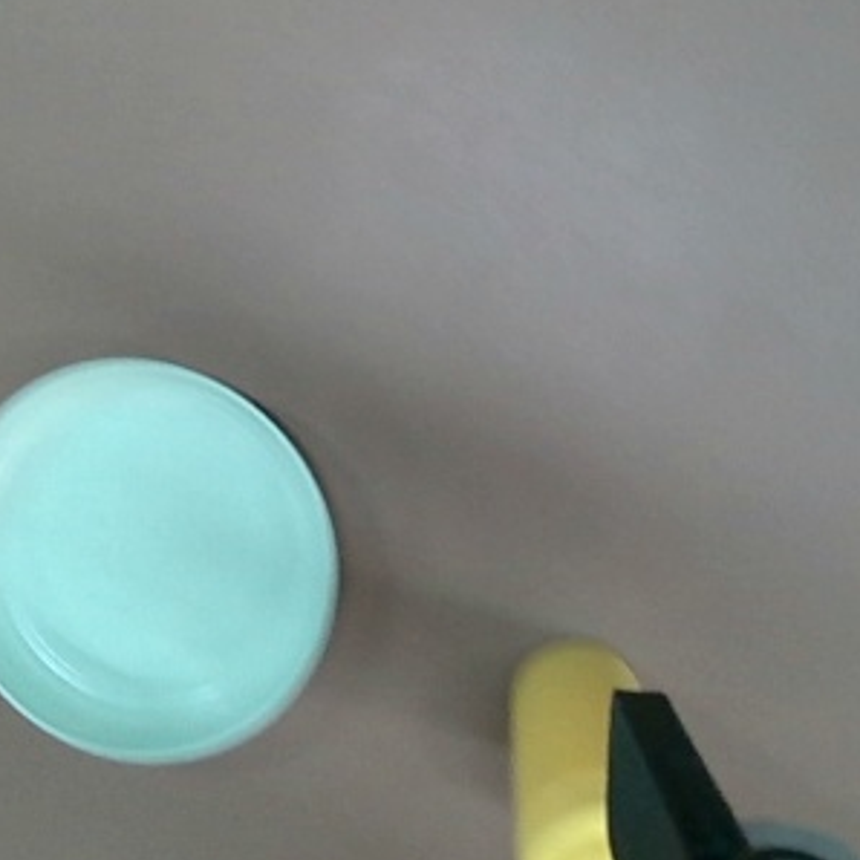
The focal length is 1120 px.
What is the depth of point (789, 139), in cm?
51.7
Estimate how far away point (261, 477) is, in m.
0.550
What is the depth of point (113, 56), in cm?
56.2
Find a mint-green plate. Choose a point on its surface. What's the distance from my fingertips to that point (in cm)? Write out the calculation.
Where the fingertips would meet: at (291, 717), depth: about 16.4 cm
Mint-green plate: at (137, 529), depth: about 56.2 cm
Ahead = object depth - fingertip depth = 56.2 - 16.4 = 39.8 cm
Right of the fingertips: about -10.4 cm
Down from the fingertips: about 5.0 cm
Straight-line distance = sqrt(ahead^2 + right^2 + down^2) = sqrt(39.8^2 + (-10.4)^2 + 5.0^2) = 41.4 cm
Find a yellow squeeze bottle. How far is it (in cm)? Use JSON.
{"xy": [567, 682], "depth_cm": 49.6}
